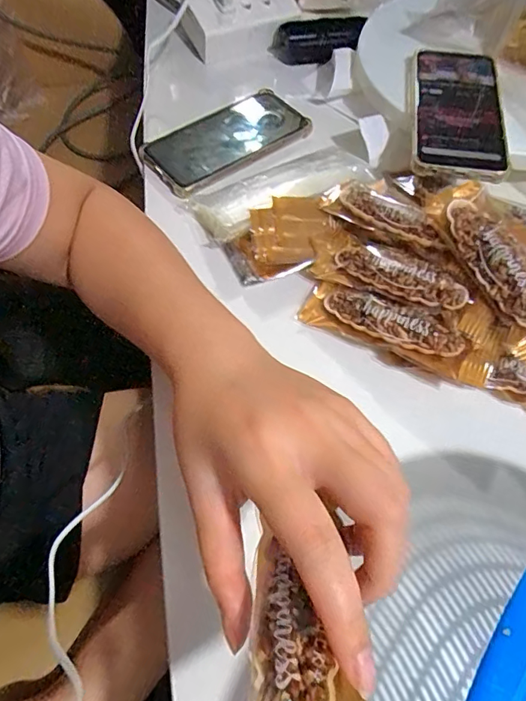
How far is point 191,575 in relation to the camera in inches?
11.11

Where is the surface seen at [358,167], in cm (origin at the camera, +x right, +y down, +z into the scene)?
(8.6, -16.4, 42.7)

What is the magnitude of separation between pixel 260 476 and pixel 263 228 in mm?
258

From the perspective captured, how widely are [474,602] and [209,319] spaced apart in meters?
0.225

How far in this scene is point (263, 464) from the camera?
17.0 centimetres

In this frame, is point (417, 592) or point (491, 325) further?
point (491, 325)

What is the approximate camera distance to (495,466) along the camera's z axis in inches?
12.45

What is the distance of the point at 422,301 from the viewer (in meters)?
0.339

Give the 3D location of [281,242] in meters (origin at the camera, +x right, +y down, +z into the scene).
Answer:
(0.015, -0.087, 0.383)

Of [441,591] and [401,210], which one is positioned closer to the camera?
[441,591]

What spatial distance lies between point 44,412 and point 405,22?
603mm

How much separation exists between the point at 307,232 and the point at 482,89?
0.751 ft

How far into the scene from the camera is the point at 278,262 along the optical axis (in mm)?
380

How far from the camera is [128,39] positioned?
929 millimetres

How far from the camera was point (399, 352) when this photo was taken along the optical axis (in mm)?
335

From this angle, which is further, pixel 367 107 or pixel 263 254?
pixel 367 107

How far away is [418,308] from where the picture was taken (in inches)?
13.32

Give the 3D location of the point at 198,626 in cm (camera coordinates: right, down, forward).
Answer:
(-3.6, 15.6, 26.8)

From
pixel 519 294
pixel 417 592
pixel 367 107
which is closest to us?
pixel 417 592

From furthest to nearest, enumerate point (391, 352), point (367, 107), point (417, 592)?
point (367, 107)
point (391, 352)
point (417, 592)

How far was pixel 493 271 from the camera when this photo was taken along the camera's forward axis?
317mm

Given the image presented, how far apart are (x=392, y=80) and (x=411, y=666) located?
1.645ft

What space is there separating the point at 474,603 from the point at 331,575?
0.580ft
